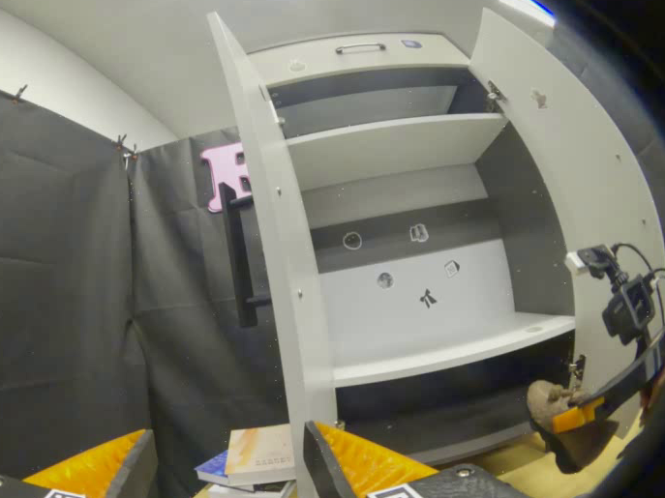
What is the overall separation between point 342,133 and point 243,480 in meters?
0.814

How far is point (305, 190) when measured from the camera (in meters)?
0.771

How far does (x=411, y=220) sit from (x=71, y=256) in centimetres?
104.6

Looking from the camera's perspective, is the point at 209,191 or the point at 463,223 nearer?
the point at 463,223

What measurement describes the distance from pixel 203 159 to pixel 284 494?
1.241 meters

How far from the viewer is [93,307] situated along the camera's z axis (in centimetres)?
78.8

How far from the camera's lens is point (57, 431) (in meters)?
0.486

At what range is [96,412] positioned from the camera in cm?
64.8

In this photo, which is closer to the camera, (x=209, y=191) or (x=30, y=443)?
(x=30, y=443)

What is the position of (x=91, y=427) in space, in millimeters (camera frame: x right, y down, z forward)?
(-716, 664, 603)

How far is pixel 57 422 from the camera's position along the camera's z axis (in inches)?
19.77

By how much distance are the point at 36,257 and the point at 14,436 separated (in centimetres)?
66.6

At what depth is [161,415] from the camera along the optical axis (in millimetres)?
875

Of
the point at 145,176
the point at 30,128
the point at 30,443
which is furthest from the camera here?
the point at 145,176

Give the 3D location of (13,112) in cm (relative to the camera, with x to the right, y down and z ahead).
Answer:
(-105.9, -65.5, 56.6)

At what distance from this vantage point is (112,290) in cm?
89.5

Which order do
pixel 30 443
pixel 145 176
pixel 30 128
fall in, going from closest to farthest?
pixel 30 443, pixel 30 128, pixel 145 176

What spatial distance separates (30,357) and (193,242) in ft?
2.347

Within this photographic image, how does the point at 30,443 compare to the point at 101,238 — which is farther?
the point at 101,238

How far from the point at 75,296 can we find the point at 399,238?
3.257ft

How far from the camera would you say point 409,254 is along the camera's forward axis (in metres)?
0.725

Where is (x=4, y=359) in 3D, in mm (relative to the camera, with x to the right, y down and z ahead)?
(-860, 337, 425)

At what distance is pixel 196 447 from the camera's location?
86.4cm
